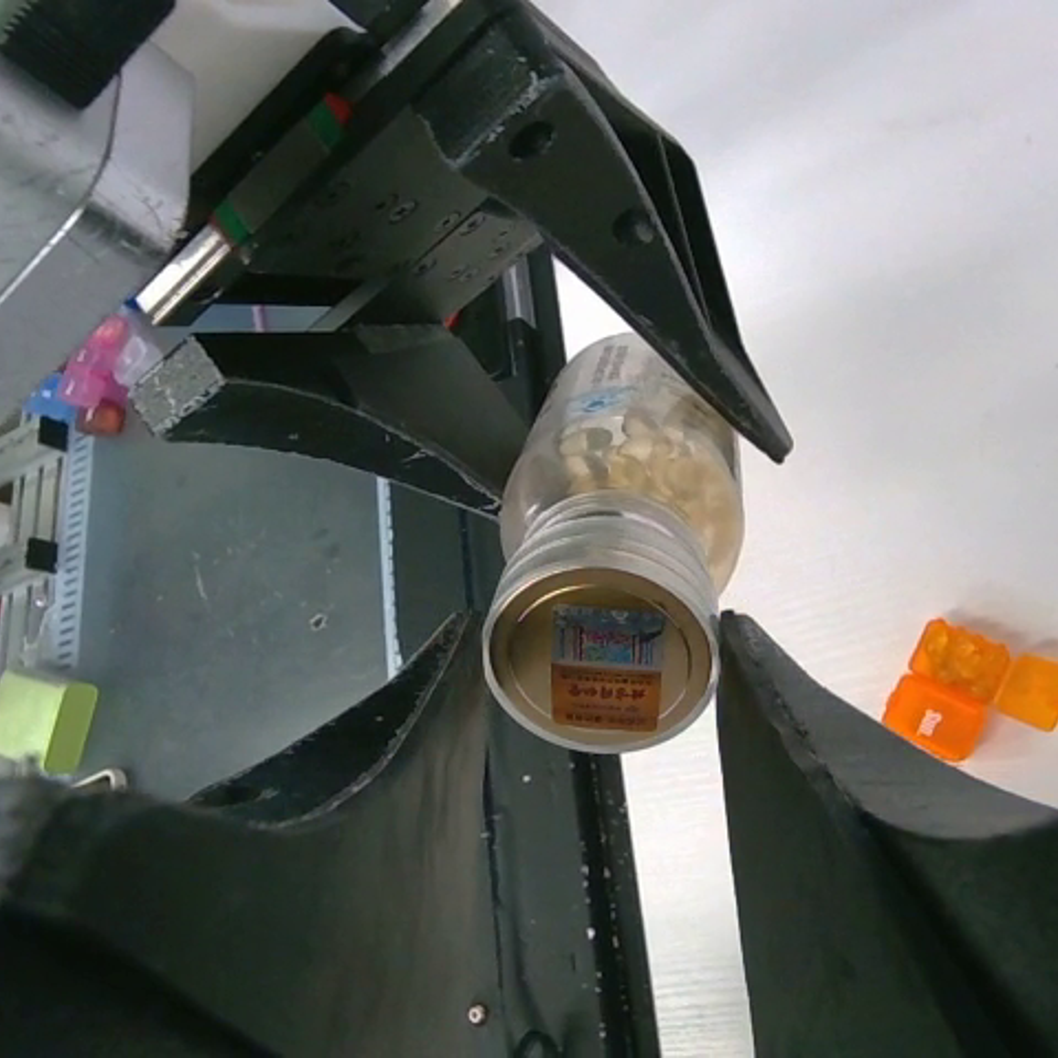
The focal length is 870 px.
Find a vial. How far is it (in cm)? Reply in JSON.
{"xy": [620, 512], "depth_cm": 15.2}
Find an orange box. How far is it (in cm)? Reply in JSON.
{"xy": [940, 717], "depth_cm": 38.6}
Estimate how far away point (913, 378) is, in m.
0.453
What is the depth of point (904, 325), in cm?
46.3
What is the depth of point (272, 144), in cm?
13.3
